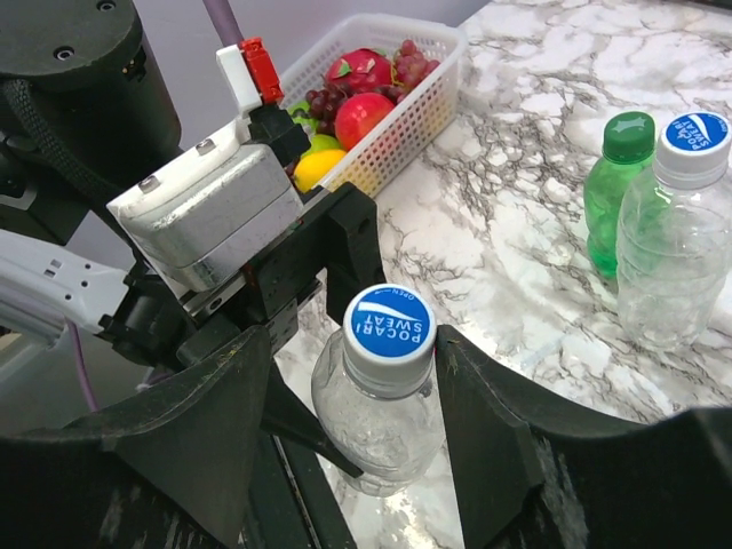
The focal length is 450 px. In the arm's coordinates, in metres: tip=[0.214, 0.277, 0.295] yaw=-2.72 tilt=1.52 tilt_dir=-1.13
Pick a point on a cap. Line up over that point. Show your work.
Cap: pixel (388, 324)
Where the gripper would land: (350, 336)
Offset right in the picture ≈ 0.015 m
Offset up in the picture ≈ -0.002 m
Picture right, in the arm's axes = (cos(yaw), sin(yaw)) = (cos(-2.72), sin(-2.72)) = (-0.912, -0.409)
Picture up, in the arm's axes = (-sin(yaw), cos(yaw)) = (0.409, -0.912)
Move = offset right * picture right + offset up * picture up = 0.015 * (-0.912, -0.409) + (-0.002) * (0.409, -0.912) = (-0.014, -0.004) m
Target = tip + move = (0.214, 0.277) + (-0.014, -0.004) = (0.200, 0.273) m
Distance to move = sqrt((-0.014)^2 + (-0.004)^2) = 0.015 m
Lined up to begin with (within 0.02 m)? 0.015 < 0.02, so yes
